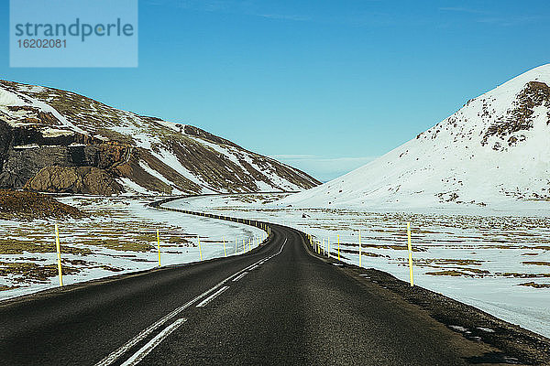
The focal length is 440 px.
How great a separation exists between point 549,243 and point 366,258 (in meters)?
19.6

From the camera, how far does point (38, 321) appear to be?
8234mm

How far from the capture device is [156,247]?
127 feet

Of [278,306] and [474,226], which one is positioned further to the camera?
[474,226]

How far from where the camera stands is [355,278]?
15383 mm

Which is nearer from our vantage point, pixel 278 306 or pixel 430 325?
pixel 430 325

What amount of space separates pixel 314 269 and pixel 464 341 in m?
11.4

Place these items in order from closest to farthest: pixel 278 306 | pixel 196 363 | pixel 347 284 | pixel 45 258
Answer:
pixel 196 363
pixel 278 306
pixel 347 284
pixel 45 258

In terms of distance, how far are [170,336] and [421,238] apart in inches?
1755

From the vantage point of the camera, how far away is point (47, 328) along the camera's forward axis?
25.1ft

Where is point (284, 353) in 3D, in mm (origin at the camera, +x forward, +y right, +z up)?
(6184, 136, -2424)

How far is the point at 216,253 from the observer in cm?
3762

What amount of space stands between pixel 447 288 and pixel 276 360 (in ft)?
41.5

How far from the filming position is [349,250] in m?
37.8

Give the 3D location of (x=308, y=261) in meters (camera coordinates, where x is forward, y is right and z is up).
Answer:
(23.20, 1.78, -4.17)

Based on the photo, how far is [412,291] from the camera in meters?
12.4

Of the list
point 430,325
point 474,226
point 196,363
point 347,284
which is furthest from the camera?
point 474,226

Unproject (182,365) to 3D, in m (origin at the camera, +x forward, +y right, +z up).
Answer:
(5.65, -1.19, -2.37)

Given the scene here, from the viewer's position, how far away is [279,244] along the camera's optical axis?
140ft

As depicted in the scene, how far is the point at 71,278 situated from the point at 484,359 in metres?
16.9

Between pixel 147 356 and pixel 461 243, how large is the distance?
4016 centimetres

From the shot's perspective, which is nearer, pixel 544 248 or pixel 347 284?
pixel 347 284

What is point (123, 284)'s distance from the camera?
13.6m
